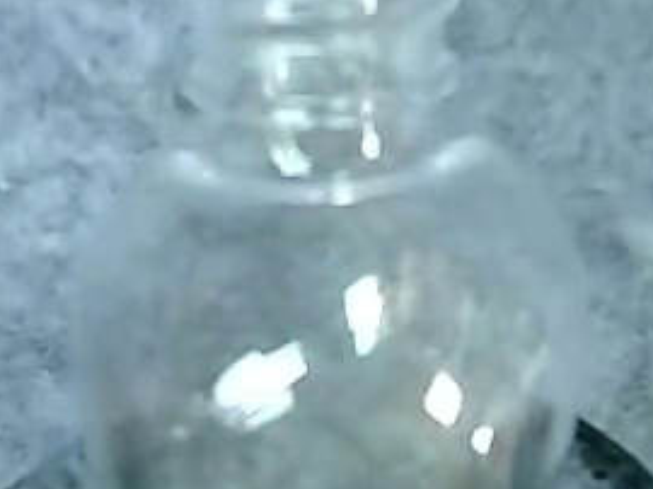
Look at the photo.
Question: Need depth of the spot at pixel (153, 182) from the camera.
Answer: That's 4.0 in.

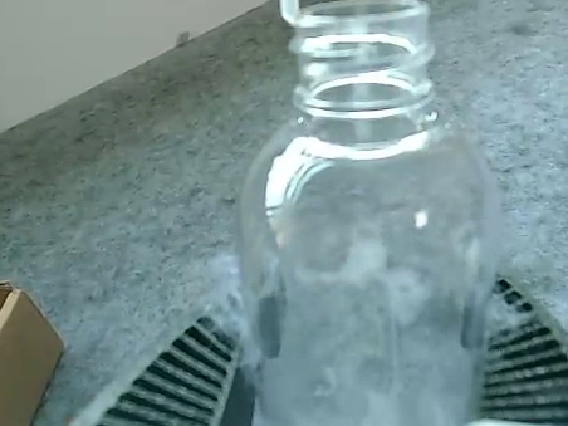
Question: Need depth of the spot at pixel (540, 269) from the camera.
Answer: That's 9.3 in.

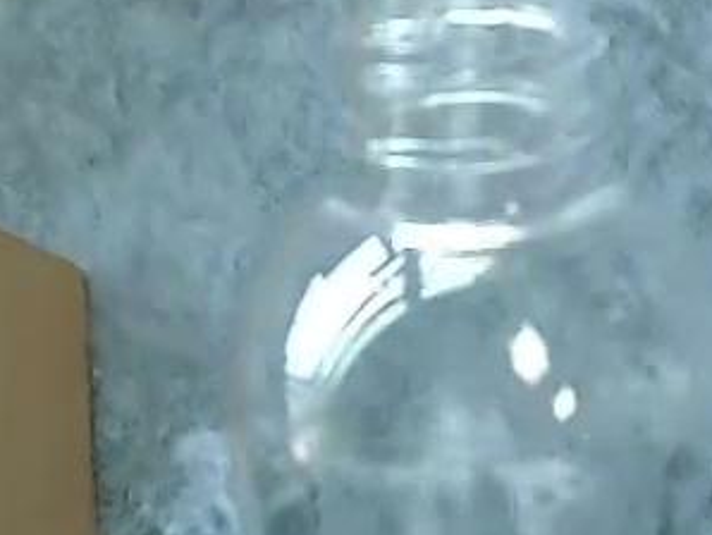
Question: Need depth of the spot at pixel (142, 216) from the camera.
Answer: That's 9.9 in.

